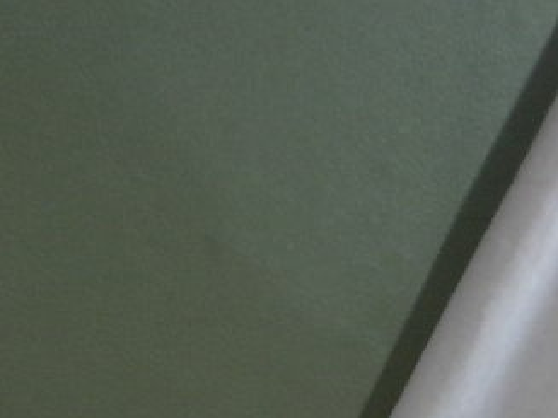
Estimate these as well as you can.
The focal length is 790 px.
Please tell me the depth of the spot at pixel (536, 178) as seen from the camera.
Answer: Along the camera's viewing axis, the spot at pixel (536, 178) is 15.9 cm out.
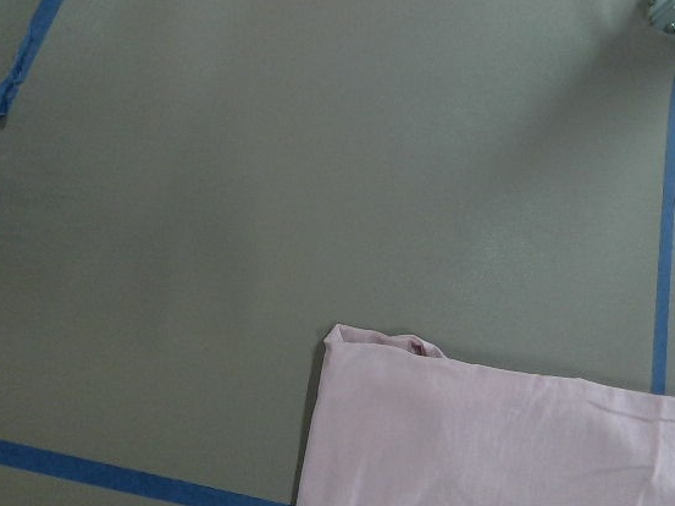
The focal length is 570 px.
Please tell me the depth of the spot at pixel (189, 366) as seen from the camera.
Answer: Along the camera's viewing axis, the spot at pixel (189, 366) is 28.2 cm out.
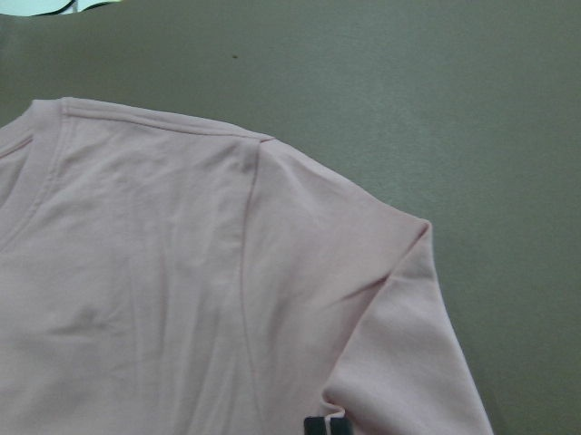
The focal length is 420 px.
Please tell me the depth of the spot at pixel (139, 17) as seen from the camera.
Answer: Along the camera's viewing axis, the spot at pixel (139, 17) is 28.3 cm out.
